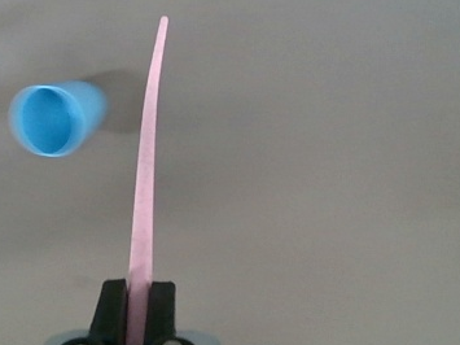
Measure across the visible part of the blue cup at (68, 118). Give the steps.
Real size ≈ 10.9 cm
Opposite edges: (11, 125), (103, 114)
Size in pixels = √((103 − 11)² + (125 − 114)²) = 93 px
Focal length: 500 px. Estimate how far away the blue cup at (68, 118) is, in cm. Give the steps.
Distance from the camera = focal length × real size ÷ size in pixels = 500 × 10.9 ÷ 93 = 58.6 cm
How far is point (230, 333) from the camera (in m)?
0.67
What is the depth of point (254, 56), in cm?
56.7
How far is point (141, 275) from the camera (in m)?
0.16
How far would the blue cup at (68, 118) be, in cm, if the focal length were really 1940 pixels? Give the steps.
Distance from the camera = focal length × real size ÷ size in pixels = 1940 × 10.9 ÷ 93 = 227.4 cm
